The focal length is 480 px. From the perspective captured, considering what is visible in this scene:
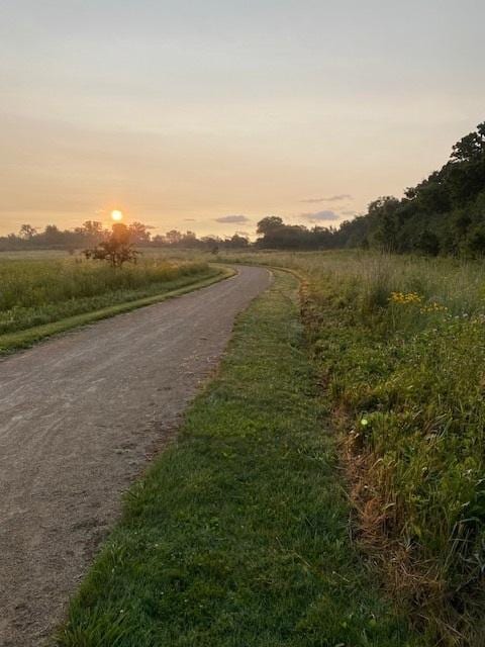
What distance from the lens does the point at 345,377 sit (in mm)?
6750

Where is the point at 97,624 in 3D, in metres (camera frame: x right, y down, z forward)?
(-0.76, 1.58, 2.53)

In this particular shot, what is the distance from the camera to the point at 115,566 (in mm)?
2959

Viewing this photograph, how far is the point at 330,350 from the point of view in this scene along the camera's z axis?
27.9ft

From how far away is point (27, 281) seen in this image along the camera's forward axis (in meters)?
14.1

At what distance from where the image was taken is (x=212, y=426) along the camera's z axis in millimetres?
5176

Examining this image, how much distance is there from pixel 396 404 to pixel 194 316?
8.48 meters

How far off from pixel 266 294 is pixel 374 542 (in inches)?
611

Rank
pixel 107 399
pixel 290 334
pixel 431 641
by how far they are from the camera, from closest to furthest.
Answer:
pixel 431 641
pixel 107 399
pixel 290 334

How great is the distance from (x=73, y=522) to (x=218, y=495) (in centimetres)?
110

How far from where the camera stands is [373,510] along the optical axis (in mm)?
3605

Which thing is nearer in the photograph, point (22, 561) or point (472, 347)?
point (22, 561)

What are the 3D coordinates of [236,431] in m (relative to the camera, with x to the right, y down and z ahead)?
(-0.06, 1.14, 5.07)

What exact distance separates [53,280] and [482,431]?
1372 centimetres

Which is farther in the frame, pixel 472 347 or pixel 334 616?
pixel 472 347

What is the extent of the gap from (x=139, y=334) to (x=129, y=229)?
13.8 meters

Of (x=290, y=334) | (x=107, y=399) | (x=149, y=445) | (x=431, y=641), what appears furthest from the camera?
(x=290, y=334)

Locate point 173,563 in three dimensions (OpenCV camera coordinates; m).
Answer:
(-0.44, 1.53, 3.05)

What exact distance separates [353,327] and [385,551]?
23.4ft

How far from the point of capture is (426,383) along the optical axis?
525cm

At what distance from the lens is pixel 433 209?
41.8 meters

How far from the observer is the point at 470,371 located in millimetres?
5059
